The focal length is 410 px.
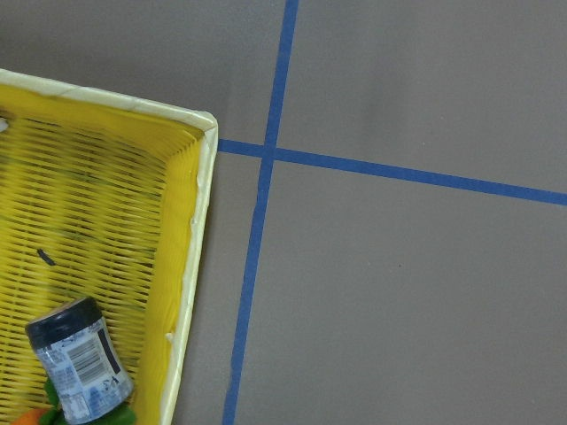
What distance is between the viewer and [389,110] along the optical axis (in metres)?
0.340

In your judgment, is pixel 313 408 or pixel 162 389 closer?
pixel 162 389

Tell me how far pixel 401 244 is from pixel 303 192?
9.7 cm

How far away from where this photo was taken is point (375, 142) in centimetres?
34.1

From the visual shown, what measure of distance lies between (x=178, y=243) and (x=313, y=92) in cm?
16.2

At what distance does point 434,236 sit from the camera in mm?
353

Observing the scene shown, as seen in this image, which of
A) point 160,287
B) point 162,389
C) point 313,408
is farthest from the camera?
point 313,408

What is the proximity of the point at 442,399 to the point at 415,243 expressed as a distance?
0.145 meters

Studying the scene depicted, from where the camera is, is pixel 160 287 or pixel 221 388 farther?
pixel 221 388

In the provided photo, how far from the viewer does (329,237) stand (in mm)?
343

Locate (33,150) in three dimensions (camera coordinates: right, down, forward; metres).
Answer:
(-0.188, -0.045, 0.306)

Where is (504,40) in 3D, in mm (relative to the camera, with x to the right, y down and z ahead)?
(186, -144, 344)

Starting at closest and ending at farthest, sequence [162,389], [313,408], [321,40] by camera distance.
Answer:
[162,389], [321,40], [313,408]

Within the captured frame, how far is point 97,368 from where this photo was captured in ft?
0.931

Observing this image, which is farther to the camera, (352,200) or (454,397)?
(454,397)

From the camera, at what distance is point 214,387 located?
34.3 cm

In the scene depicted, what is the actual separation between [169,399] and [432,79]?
315 millimetres

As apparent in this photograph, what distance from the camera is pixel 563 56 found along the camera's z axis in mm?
350

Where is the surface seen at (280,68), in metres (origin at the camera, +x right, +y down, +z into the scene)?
(-0.003, -0.115, 0.328)

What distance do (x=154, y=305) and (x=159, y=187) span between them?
0.291 ft

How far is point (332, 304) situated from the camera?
34.8 centimetres

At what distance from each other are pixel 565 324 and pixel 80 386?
40.8cm

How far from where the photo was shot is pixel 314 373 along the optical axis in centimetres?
35.2
